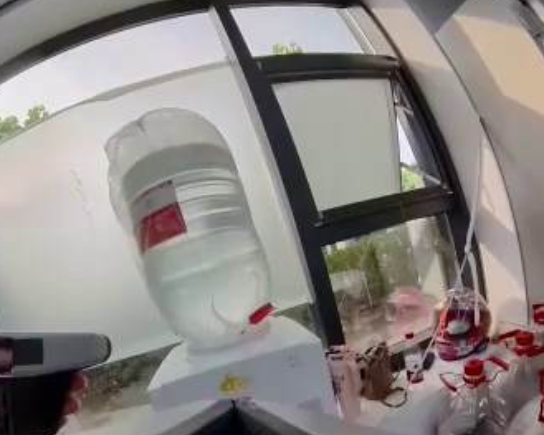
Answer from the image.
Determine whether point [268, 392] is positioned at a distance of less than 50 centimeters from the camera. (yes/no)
Yes
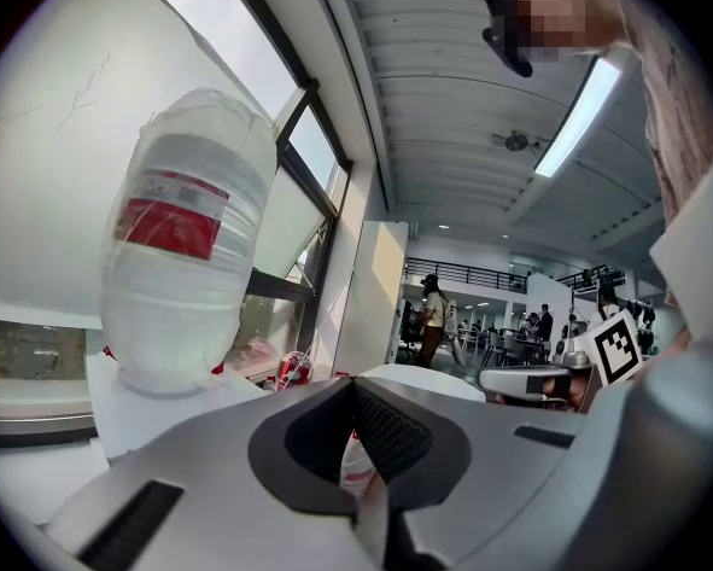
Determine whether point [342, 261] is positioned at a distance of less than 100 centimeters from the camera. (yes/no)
No
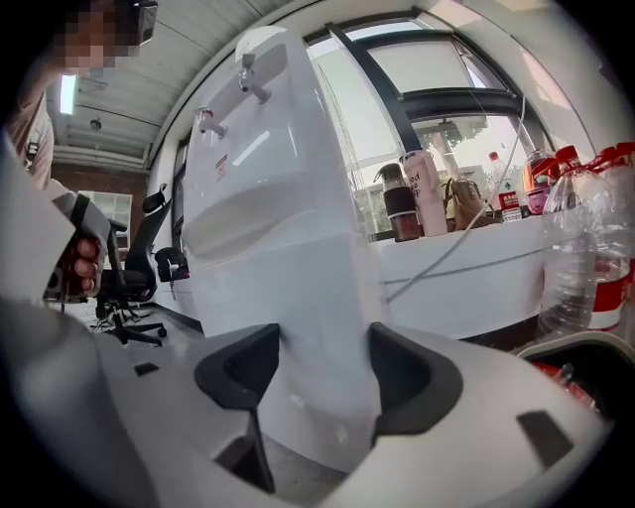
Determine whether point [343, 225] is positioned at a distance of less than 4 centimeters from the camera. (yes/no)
No
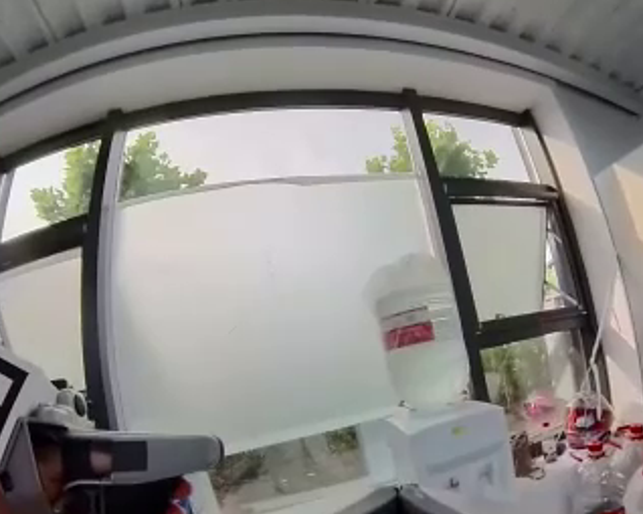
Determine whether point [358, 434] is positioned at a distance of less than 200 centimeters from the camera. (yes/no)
Yes
